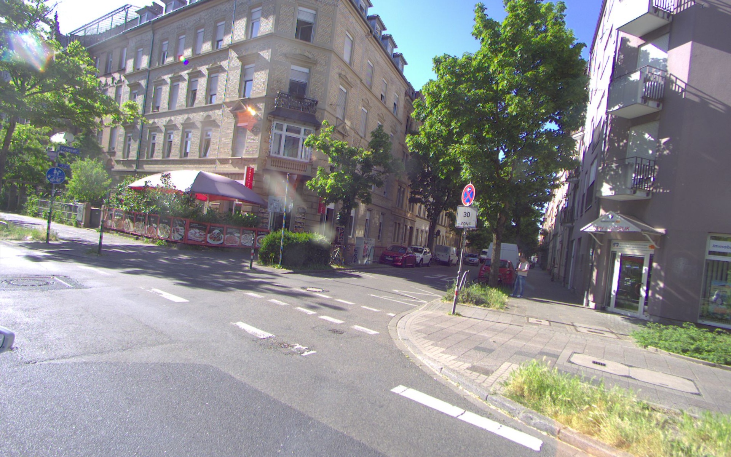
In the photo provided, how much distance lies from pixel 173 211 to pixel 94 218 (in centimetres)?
900

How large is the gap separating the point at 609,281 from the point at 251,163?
1894 centimetres

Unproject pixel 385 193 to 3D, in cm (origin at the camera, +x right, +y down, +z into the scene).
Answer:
(171, -402, 3468)

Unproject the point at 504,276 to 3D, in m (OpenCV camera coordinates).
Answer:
(6.80, 1.78, 18.56)

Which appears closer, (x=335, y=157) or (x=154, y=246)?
(x=154, y=246)

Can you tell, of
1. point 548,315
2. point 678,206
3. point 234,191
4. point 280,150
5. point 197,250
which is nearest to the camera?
point 548,315

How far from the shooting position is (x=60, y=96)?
19.3 meters

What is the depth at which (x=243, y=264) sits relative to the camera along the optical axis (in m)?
13.9

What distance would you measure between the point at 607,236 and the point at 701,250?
2.76 m

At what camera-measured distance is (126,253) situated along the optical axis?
42.3 ft

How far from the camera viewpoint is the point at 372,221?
32.0 metres

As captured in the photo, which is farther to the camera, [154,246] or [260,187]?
[260,187]

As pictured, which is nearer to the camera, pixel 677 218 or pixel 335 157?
pixel 677 218

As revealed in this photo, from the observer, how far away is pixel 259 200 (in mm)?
20679

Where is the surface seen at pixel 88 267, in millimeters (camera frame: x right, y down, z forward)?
(-6754, 674, 9096)

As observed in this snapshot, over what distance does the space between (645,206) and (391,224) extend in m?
24.7

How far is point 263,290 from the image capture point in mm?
8874

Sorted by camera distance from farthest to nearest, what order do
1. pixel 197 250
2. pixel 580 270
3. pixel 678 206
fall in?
pixel 580 270 → pixel 197 250 → pixel 678 206

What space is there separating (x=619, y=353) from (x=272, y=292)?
7.10 metres

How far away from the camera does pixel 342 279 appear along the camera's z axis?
541 inches

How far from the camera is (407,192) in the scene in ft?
130

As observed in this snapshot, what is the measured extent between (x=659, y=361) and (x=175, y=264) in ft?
40.6

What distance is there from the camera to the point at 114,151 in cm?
3289
